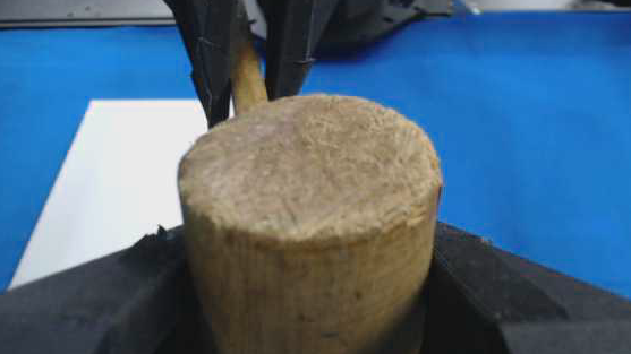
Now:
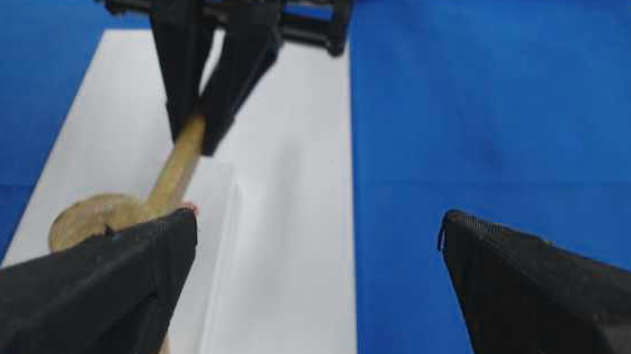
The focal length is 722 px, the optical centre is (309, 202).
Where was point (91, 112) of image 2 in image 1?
[73, 196]
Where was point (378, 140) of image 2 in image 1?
hidden
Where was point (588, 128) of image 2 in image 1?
[628, 209]
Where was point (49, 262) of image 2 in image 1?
on the gripper
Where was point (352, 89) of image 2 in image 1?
hidden
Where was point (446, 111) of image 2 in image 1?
[468, 190]
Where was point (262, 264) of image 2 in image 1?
out of view
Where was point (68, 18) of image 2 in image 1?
[53, 85]
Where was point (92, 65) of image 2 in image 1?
[76, 139]
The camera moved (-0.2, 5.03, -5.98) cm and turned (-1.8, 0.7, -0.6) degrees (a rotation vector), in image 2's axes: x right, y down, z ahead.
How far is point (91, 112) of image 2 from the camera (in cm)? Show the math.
Match in image 1: (73, 196)
Lens distortion: small
Corrected for the turn = (73, 196) rotated by (1.8, -0.7, 0.6) degrees = (63, 171)
Disparity in y = 171 − 112 = 59 px
Pixels from centre = 171 − 202 = -31 px
Depth = (focal length × move down − pixels from centre × move ahead) ÷ disparity = (722 × 5.03 − (-31) × (-5.98)) ÷ 59 = (3631.66 − 185.38) ÷ 59 = 3446.28 ÷ 59 = 58.4 cm
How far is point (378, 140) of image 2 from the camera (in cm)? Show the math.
Match in image 1: hidden, so can't triangulate
Depth ≈ 56.0 cm
